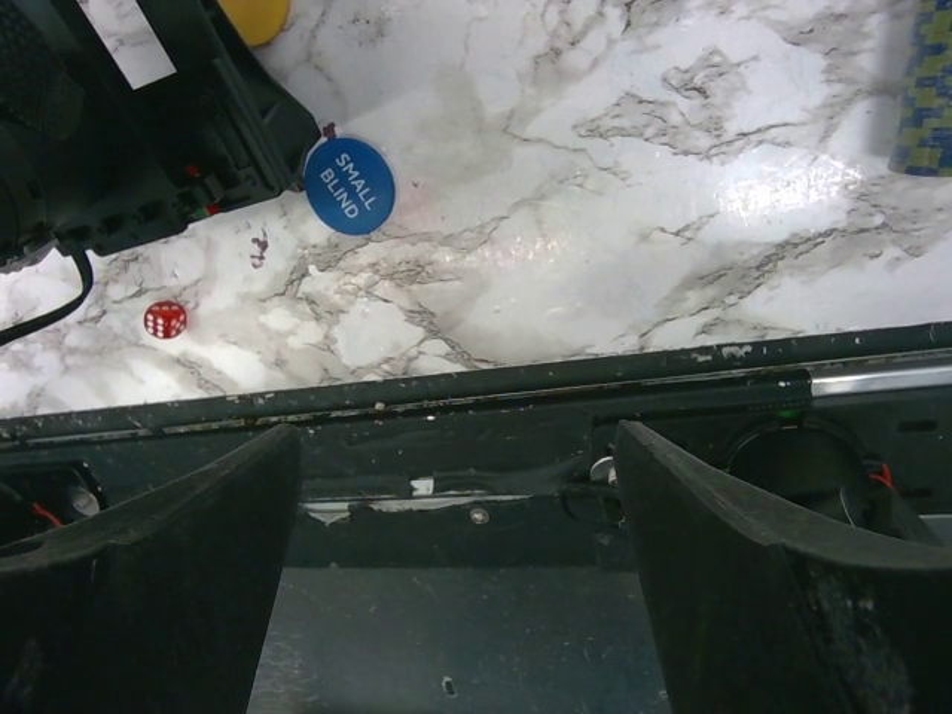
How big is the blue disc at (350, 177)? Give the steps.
True size ~ 4.8 cm
Edge pixels: (350, 139), (350, 234)
Apparent size = 234 - 139 = 95 px
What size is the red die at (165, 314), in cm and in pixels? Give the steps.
True size ~ 2.3 cm
Edge pixels: (165, 301), (165, 338)
Apparent size = 338 - 301 = 37 px
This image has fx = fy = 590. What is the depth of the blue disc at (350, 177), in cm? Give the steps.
Distance from the camera = focal length * true size / apparent size = 590 * 4.8 / 95 = 29.8 cm
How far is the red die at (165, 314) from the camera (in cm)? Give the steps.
Distance from the camera = focal length * true size / apparent size = 590 * 2.3 / 37 = 36.7 cm
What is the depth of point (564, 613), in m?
0.403
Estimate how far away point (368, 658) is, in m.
0.489
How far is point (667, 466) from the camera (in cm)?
10.8
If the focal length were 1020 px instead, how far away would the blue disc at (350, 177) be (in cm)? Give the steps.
Distance from the camera = focal length * true size / apparent size = 1020 * 4.8 / 95 = 51.5 cm
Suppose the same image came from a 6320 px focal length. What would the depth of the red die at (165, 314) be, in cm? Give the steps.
Distance from the camera = focal length * true size / apparent size = 6320 * 2.3 / 37 = 392.9 cm
